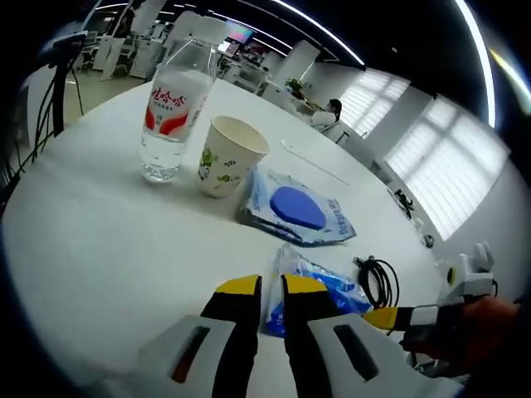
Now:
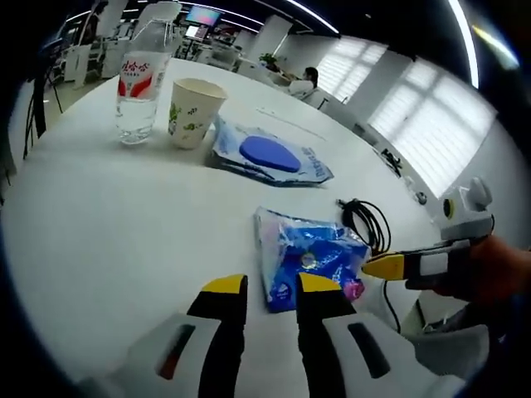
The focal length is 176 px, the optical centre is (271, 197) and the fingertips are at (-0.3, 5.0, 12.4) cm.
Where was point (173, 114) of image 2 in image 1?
[207, 159]
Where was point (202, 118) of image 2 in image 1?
[239, 172]
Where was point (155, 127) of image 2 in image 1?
[183, 164]
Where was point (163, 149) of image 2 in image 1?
[190, 194]
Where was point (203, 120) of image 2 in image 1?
[240, 173]
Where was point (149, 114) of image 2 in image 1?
[180, 154]
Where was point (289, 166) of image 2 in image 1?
[315, 223]
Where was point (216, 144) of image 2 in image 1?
[250, 200]
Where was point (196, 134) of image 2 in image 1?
[229, 185]
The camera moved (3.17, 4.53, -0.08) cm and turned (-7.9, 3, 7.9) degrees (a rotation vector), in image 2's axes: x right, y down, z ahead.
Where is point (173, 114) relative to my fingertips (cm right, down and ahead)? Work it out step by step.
In image 1: (207, 159)
Lens distortion: too large to triangulate
Depth by eye ≈ 16.8 cm
Right of the camera ≈ -11.6 cm
Down from the camera ≈ -9.9 cm
From the fingertips = (right, down, depth) - fingertips = (-11.6, -9.9, 16.8) - (-0.3, 5.0, 12.4) = (-11.3, -14.9, 4.4) cm
Would closing now pinch that exact spot? no
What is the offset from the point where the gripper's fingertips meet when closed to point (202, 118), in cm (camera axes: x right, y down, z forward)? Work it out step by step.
In image 1: (239, 172)
Lens distortion: too large to triangulate
Depth by eye ≈ 17.9 cm
Right of the camera ≈ -8.0 cm
Down from the camera ≈ -9.2 cm
From the fingertips = (right, down, depth) - fingertips = (-8.0, -9.2, 17.9) - (-0.3, 5.0, 12.4) = (-7.7, -14.2, 5.5) cm
Would closing now pinch that exact spot? no
